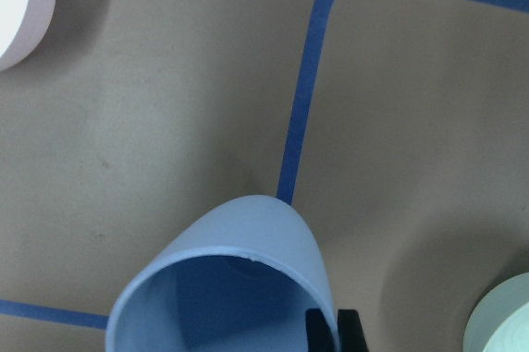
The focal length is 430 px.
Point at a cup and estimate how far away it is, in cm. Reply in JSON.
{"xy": [216, 308], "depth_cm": 21.2}
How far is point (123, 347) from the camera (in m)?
0.149
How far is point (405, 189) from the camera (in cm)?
25.9
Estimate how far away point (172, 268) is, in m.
0.194
